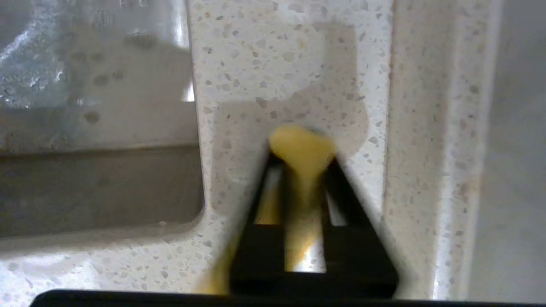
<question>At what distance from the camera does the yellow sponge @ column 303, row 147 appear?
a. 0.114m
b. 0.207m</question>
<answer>a.</answer>
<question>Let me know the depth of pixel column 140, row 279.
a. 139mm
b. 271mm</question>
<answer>a.</answer>
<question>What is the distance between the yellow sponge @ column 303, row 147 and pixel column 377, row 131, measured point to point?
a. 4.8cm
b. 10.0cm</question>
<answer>a.</answer>
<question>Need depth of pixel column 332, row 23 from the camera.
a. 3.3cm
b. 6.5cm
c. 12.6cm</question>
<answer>c.</answer>
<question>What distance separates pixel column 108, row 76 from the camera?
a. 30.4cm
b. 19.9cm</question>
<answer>a.</answer>
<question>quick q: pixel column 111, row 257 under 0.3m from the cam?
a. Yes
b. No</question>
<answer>a.</answer>
